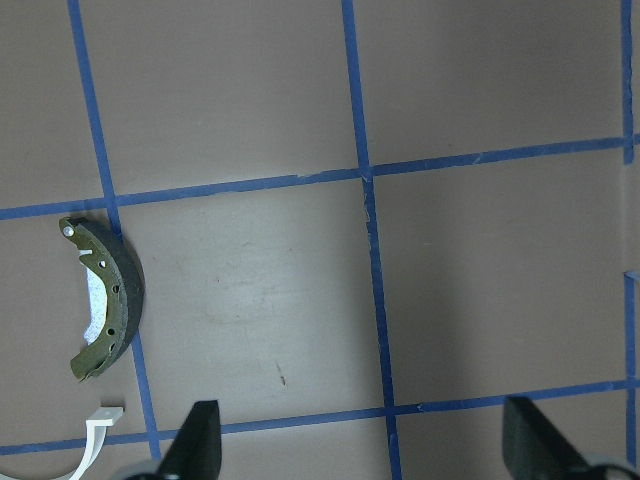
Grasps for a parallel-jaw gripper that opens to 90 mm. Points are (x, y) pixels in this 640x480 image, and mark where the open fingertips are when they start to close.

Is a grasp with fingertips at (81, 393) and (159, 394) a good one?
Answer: No

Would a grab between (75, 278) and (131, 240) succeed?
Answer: Yes

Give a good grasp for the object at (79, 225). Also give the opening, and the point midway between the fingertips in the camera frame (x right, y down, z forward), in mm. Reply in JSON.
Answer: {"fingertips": [[82, 297], [151, 297]], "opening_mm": 66, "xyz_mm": [-196, 53, 441]}

